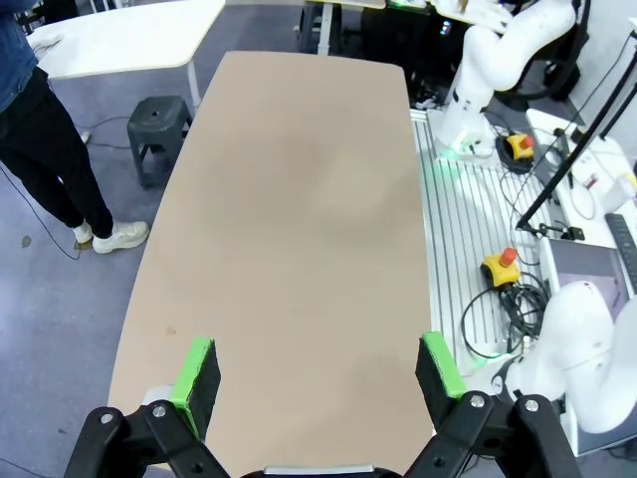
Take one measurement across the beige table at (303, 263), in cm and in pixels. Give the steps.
Real size ≈ 60.1 cm
Opposite edges: (140, 265), (426, 263)
Size in pixels = √((426 − 140)² + (265 − 263)²) = 286 px
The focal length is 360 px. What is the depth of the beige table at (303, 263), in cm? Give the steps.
Distance from the camera = focal length × real size / size in pixels = 360 × 60.1 / 286 = 75.7 cm
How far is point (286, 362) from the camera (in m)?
0.622
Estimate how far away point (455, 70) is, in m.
2.379
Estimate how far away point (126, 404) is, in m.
0.552
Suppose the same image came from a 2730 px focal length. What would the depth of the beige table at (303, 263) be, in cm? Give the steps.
Distance from the camera = focal length × real size / size in pixels = 2730 × 60.1 / 286 = 573.7 cm
